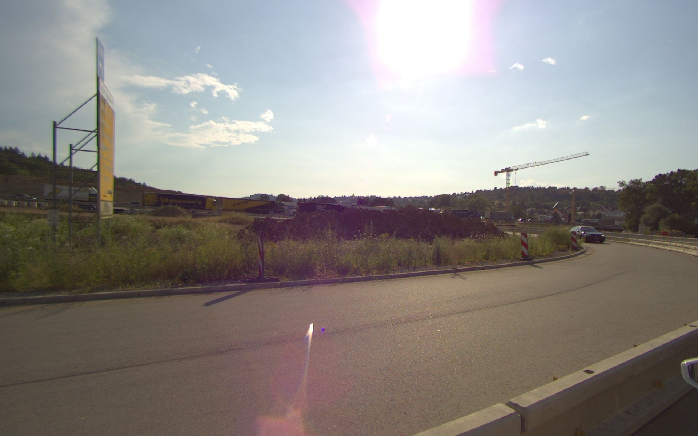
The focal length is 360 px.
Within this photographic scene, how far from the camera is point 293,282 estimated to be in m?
8.85

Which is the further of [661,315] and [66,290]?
[66,290]

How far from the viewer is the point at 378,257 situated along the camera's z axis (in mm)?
12039

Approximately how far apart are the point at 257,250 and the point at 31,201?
257ft

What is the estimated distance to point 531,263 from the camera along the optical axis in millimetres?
14187

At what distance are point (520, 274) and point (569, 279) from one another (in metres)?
1.32

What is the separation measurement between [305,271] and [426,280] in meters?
3.34

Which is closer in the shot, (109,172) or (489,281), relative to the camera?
(489,281)

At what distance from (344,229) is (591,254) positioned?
14.2 meters

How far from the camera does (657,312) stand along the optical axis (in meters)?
6.35

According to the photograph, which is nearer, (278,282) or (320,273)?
(278,282)

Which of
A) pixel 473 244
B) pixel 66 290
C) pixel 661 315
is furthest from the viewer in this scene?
pixel 473 244

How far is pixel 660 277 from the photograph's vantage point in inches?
423

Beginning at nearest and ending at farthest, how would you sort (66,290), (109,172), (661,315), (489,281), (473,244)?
(661,315)
(66,290)
(489,281)
(109,172)
(473,244)

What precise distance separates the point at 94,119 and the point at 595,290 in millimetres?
12788

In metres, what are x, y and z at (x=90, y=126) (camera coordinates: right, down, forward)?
(-7.44, -2.58, 10.20)

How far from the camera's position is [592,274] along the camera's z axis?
36.9 ft

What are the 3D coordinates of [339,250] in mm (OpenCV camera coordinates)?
(-359, 865, 10693)

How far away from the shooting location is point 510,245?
59.5 ft

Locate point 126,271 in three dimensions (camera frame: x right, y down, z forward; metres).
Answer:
(-5.01, 1.09, 7.96)

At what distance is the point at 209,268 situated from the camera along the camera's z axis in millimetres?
8786

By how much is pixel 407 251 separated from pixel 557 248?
1340 centimetres

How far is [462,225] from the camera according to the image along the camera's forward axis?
30.3 m
